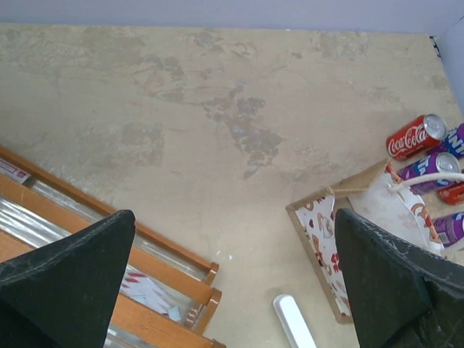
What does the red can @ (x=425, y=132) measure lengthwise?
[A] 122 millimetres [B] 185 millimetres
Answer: A
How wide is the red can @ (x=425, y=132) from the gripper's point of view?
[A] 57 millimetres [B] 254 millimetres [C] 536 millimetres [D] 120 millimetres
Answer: A
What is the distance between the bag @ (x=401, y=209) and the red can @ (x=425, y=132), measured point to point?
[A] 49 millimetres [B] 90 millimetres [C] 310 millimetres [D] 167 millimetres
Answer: D
